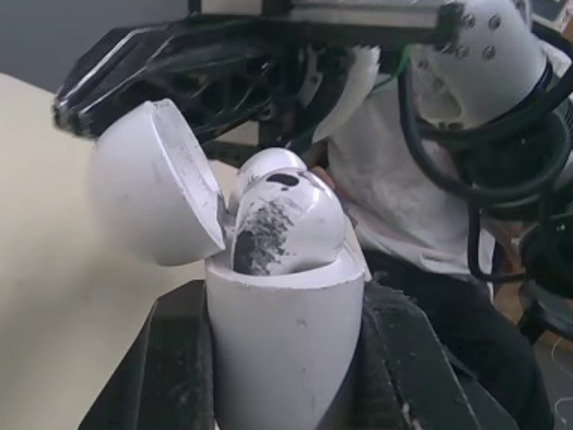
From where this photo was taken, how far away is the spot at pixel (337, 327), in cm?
around 7 centimeters
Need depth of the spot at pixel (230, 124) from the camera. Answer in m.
around 0.17 meters
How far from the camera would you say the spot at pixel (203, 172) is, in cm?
around 9 centimeters
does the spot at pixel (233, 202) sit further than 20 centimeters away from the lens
no
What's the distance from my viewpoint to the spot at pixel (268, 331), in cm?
around 7 centimeters
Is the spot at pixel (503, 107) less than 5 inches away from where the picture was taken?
no
